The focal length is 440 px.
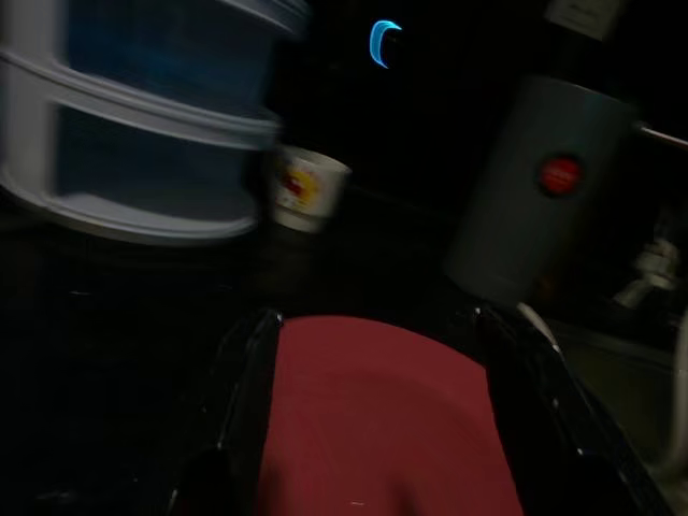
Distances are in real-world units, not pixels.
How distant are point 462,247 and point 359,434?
0.340m

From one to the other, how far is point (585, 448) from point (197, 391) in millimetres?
60

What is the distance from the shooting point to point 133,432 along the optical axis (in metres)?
0.217

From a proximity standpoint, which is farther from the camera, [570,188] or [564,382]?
[570,188]

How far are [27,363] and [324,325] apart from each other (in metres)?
0.181

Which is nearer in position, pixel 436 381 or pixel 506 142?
pixel 436 381

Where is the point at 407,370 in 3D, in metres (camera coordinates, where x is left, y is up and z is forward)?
(-0.044, -0.086, 0.333)

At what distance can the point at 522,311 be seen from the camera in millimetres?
578

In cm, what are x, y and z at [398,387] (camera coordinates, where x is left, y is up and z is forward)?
(-3.5, -9.3, 31.3)

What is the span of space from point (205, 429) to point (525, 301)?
577 millimetres

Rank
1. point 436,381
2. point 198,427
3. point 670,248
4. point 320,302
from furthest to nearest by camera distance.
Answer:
1. point 670,248
2. point 320,302
3. point 436,381
4. point 198,427

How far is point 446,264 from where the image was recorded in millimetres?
566

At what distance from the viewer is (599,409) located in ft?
0.231

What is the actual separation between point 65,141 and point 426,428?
379 mm

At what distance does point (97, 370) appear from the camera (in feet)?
0.806

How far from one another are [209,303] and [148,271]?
0.061 metres

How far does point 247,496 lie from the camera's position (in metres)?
0.073

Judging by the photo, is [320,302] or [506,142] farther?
[506,142]

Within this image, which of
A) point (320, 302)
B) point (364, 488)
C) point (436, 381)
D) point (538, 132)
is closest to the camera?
point (364, 488)

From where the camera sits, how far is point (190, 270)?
0.382m

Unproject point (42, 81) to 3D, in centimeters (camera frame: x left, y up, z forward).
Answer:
(24.4, 13.9, 35.3)

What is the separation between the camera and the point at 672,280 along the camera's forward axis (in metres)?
0.652

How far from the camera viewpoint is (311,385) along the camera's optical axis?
0.912 ft
